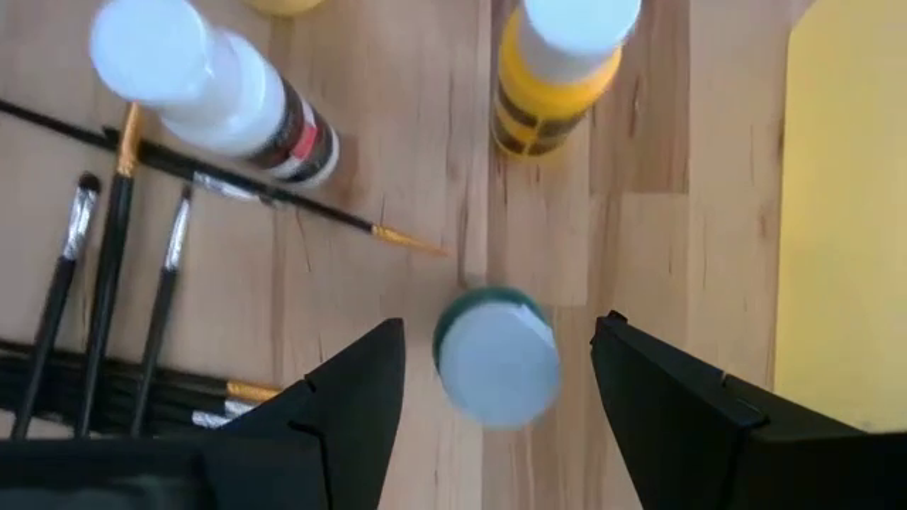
From the camera's view, does the yellow-bodied bottle near <560, 71> sit to the right or to the left of the dark label near <295, 131>?
=> right
right or left: where does the dark label near <295, 131> have to go to get to the white cap near <496, 361>?
=> right
Compared with the yellow-bodied bottle near <560, 71>, is the white cap near <496, 361> down or up in the picture?
=> down
